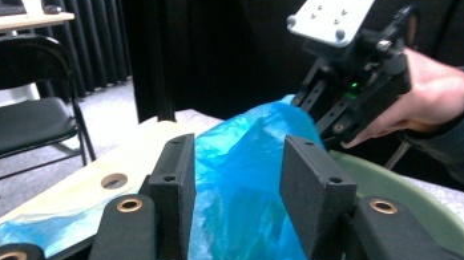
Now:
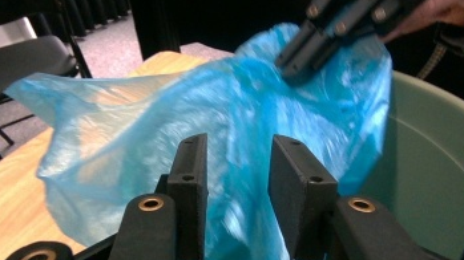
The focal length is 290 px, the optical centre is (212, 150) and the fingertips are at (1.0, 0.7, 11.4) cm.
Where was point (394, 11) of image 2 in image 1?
[349, 126]
